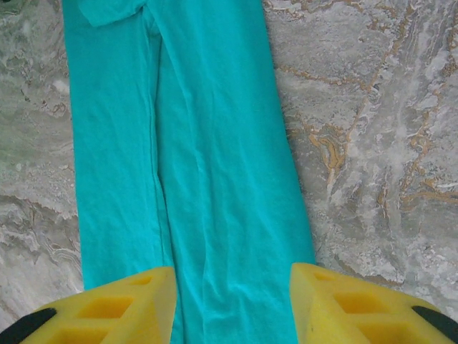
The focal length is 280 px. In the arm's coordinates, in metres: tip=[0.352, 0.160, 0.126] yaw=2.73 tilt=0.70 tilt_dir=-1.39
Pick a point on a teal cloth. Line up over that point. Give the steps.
Teal cloth: pixel (188, 184)
Where the gripper would land: (299, 241)
Gap right in the image ≈ -0.087 m
Gap up in the image ≈ 0.042 m
Image right, in the arm's axes = (cos(yaw), sin(yaw)) = (cos(2.73), sin(2.73)) = (-0.916, 0.400)
Image up, in the arm's axes = (-sin(yaw), cos(yaw)) = (-0.400, -0.916)
Move = gap right · image right + gap up · image up = -0.087 · (-0.916, 0.400) + 0.042 · (-0.400, -0.916) = (0.063, -0.073) m
New position = tip + move = (0.352, 0.160) + (0.063, -0.073) = (0.415, 0.087) m
Length of the move = √(0.063² + (-0.073)²) = 0.096 m
Lined up before the move (within 0.02 m)? 0.096 ≥ 0.02, so no
